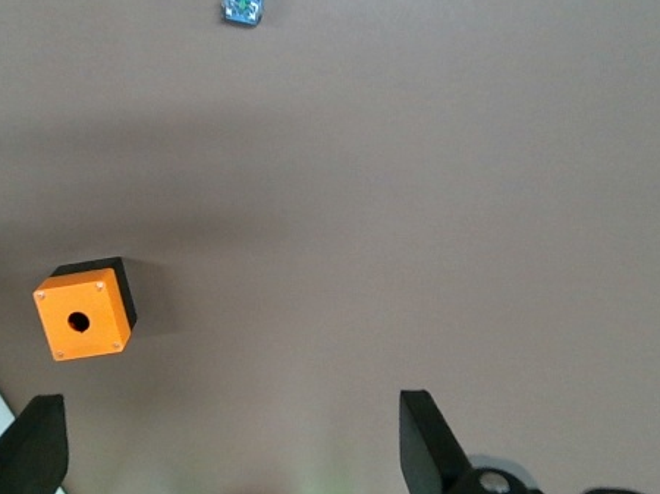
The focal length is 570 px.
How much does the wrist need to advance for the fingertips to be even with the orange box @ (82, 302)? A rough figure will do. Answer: 37 cm.
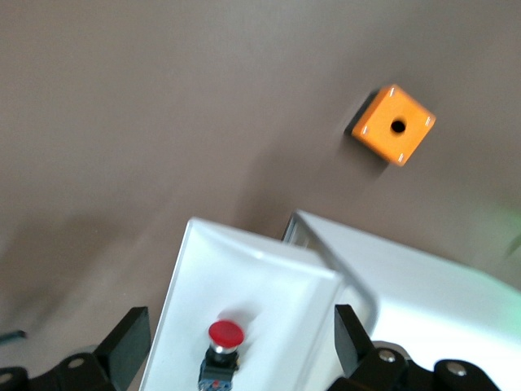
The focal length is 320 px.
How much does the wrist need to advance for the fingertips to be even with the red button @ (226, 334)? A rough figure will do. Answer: 15 cm.
